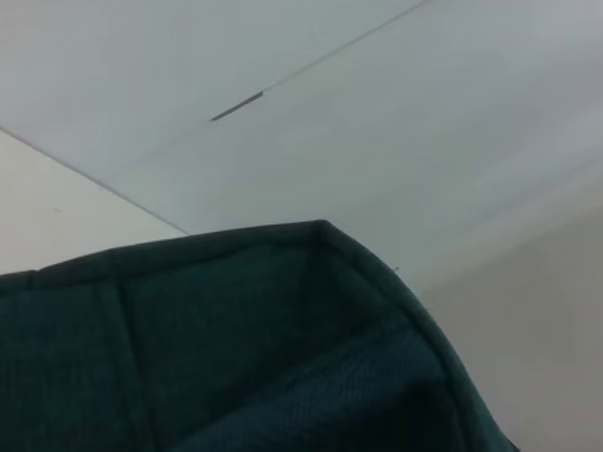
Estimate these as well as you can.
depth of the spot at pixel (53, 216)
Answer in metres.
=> 0.570 metres
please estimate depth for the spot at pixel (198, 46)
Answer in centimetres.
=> 56.2 centimetres
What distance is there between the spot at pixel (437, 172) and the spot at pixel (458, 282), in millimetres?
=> 712 millimetres
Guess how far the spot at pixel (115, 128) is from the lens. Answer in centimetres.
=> 61.1 centimetres
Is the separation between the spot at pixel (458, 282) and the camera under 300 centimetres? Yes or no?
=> yes
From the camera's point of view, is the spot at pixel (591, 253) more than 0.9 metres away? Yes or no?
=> yes
